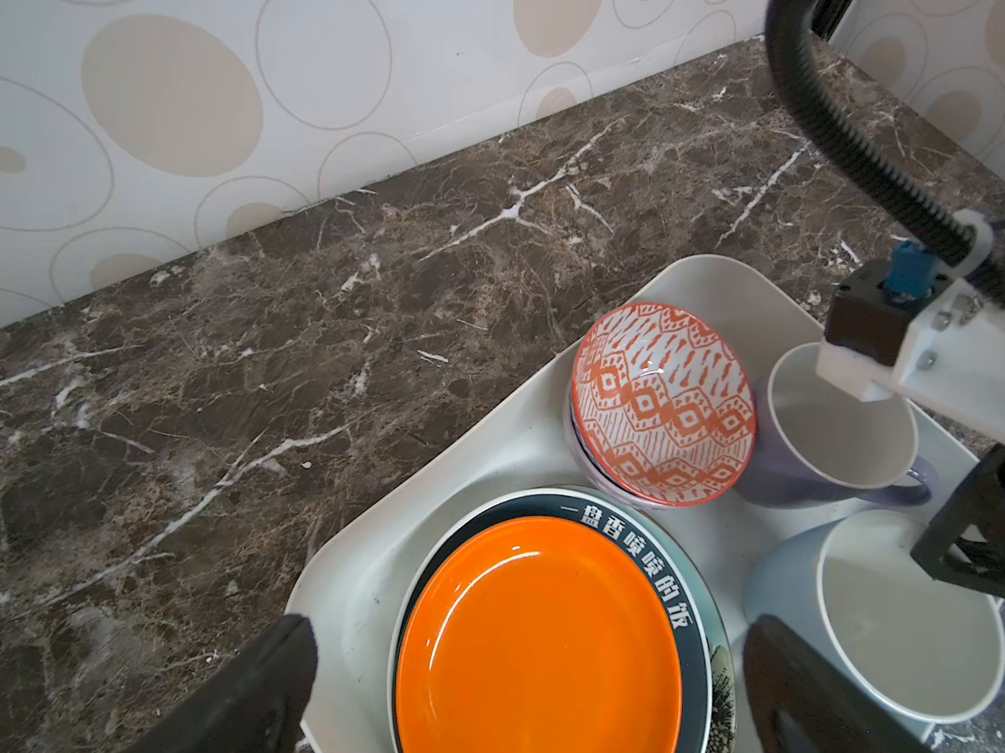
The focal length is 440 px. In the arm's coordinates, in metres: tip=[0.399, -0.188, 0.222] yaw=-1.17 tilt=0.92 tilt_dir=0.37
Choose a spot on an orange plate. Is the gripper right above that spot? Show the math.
Orange plate: pixel (538, 649)
Going straight down, the gripper lands at: (512, 630)
Error right in the image ≈ 0.014 m
Error up in the image ≈ -0.009 m
Image right, in the arm's axes = (cos(yaw), sin(yaw)) = (cos(-1.17), sin(-1.17)) = (0.390, -0.921)
Image up, in the arm's axes = (-sin(yaw), cos(yaw)) = (0.921, 0.390)
Move = error right · image right + error up · image up = 0.014 · (0.390, -0.921) + (-0.009) · (0.921, 0.390) = (-0.003, -0.016) m
Target = tip + move = (0.399, -0.188) + (-0.003, -0.016) = (0.396, -0.204) m
Distance to move = √((-0.003)² + (-0.016)²) = 0.016 m
Lined up (within 0.02 m)? 0.016 < 0.02, so yes
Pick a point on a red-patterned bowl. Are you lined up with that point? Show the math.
Red-patterned bowl: pixel (660, 399)
Going straight down, the gripper lands at: (512, 630)
Error right in the image ≈ 0.102 m
Error up in the image ≈ 0.134 m
Image right, in the arm's axes = (cos(yaw), sin(yaw)) = (cos(-1.17), sin(-1.17)) = (0.390, -0.921)
Image up, in the arm's axes = (-sin(yaw), cos(yaw)) = (0.921, 0.390)
Move = error right · image right + error up · image up = 0.102 · (0.390, -0.921) + 0.134 · (0.921, 0.390) = (0.163, -0.042) m
Target = tip + move = (0.399, -0.188) + (0.163, -0.042) = (0.562, -0.230) m
Distance to move = √(0.163² + (-0.042)²) = 0.168 m
Lined up (within 0.02 m)? 0.168 ≥ 0.02, so no
